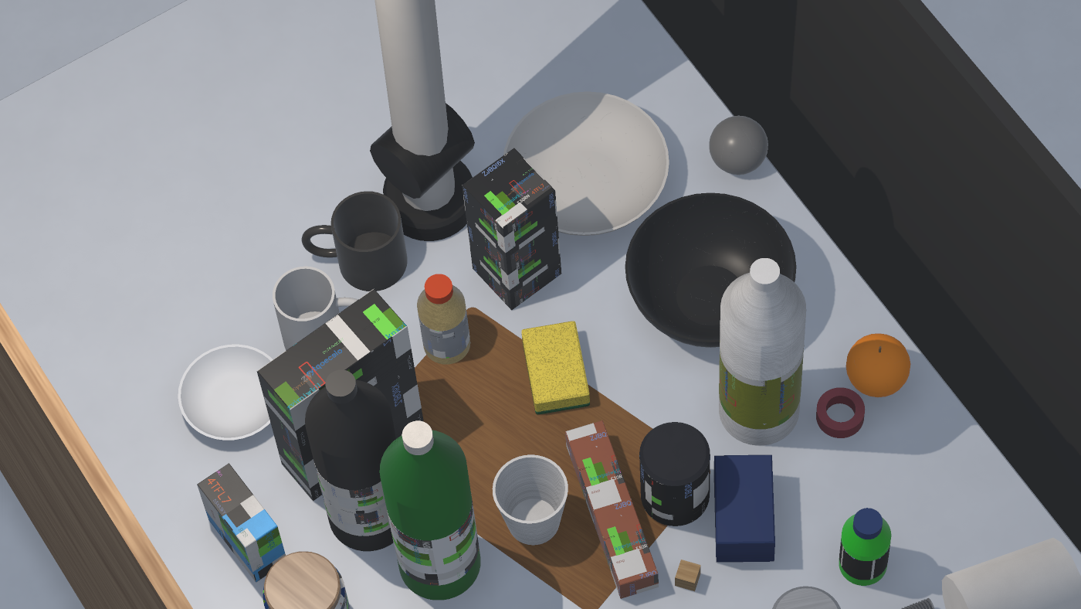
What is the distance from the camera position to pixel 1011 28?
4.466 meters

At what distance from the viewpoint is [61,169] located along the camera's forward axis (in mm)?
3586

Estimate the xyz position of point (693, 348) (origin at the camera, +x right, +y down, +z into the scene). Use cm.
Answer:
(16.9, 4.8, 344.1)

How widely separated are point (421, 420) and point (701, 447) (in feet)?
1.089

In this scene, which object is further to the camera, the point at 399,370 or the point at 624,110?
the point at 624,110

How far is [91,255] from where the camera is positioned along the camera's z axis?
3530 mm

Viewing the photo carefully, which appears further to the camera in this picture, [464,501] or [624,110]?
[624,110]

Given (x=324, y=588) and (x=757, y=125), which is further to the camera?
(x=757, y=125)

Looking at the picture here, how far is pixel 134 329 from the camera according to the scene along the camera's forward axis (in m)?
3.482

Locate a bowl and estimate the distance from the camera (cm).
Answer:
(699, 261), 348.6 cm

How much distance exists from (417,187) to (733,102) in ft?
2.605

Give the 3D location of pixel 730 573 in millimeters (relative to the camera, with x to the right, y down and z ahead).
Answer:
(202, 286, 3311)

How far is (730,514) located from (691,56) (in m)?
1.016

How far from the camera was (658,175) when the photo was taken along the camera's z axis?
3517mm

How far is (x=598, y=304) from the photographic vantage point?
347.2cm

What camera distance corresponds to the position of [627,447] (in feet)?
11.109

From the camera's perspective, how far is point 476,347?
3.452 m

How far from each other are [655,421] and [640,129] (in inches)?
14.13
